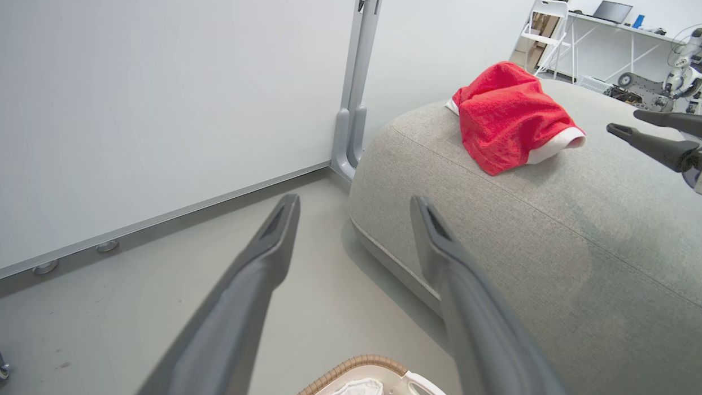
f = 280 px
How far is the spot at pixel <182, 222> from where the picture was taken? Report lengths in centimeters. around 63.4 centimeters
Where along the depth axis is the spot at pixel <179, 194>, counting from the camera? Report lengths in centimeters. around 55.0 centimeters
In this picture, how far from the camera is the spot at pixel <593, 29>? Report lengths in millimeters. around 2755 millimeters
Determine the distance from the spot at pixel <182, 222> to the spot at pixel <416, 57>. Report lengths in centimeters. around 78.1 centimeters
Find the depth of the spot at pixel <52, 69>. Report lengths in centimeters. around 32.2 centimeters
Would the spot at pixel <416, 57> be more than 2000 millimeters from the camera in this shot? no
